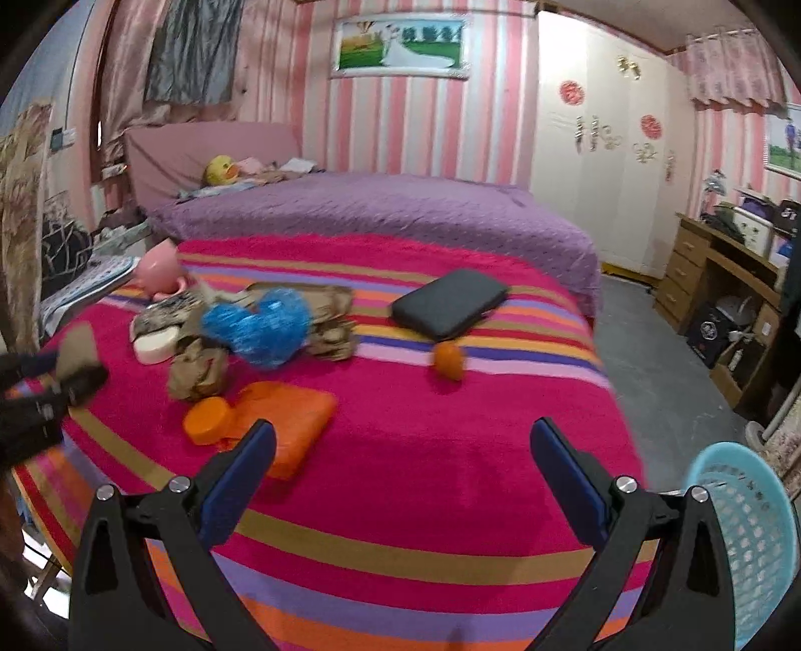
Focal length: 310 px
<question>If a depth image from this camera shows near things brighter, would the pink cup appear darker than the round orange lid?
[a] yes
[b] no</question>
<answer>[a] yes</answer>
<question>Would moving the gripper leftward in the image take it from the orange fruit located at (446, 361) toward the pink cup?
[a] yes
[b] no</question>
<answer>[a] yes</answer>
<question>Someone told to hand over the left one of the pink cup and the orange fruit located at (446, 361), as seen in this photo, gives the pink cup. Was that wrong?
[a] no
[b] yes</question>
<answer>[a] no</answer>
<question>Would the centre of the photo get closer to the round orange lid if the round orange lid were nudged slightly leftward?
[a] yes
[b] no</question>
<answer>[b] no</answer>
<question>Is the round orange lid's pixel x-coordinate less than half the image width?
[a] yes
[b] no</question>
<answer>[a] yes</answer>
